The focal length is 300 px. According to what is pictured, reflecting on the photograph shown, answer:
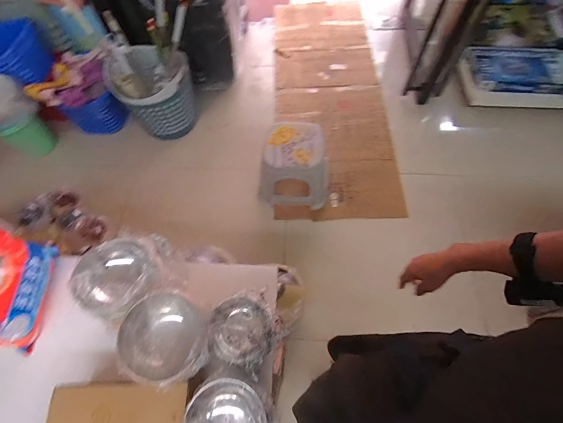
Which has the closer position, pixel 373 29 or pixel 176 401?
pixel 176 401

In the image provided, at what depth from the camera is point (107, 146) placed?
5.589 ft

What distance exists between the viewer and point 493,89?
1622mm

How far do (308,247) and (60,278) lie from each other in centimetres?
99.5

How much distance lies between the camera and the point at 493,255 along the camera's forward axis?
47.1cm

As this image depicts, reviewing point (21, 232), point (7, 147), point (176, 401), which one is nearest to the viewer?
point (176, 401)

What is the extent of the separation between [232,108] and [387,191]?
1013 mm

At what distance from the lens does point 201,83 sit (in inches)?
66.79

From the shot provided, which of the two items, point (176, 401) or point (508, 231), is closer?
point (176, 401)

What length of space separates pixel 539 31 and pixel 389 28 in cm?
82.4

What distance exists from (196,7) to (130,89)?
0.506 metres

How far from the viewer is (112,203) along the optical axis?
1.733 metres

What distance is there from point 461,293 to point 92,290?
1.372 m

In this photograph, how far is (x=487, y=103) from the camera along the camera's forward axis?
165.9 centimetres

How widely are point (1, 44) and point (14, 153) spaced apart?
527 mm

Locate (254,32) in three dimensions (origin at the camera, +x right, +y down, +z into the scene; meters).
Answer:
(-0.184, -1.233, 2.105)

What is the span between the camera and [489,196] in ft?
4.521

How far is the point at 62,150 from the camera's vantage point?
1649 millimetres

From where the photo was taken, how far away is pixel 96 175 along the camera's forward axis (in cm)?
171.1

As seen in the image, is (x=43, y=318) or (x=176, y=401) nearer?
(x=176, y=401)

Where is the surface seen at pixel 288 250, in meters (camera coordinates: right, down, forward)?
(0.035, 0.190, 1.485)

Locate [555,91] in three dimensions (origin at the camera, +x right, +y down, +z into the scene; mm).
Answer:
(1381, -603, 1579)

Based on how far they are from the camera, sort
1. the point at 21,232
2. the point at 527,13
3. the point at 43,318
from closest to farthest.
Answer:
the point at 43,318 < the point at 21,232 < the point at 527,13
